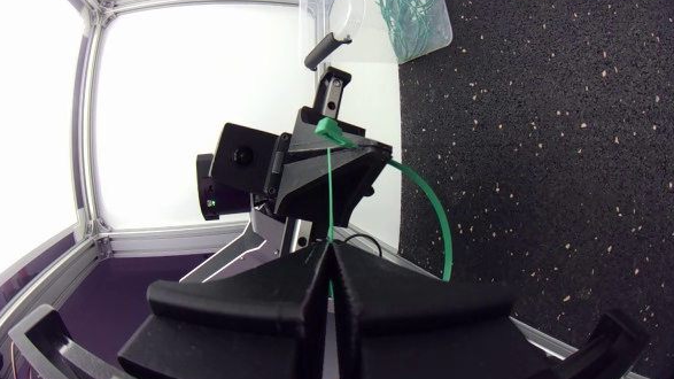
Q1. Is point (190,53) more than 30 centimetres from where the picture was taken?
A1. yep

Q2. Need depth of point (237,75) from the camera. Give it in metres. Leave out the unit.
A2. 0.669

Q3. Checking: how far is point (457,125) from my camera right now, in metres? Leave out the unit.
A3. 0.326

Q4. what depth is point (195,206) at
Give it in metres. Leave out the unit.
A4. 0.682

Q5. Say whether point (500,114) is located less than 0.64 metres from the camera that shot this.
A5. yep

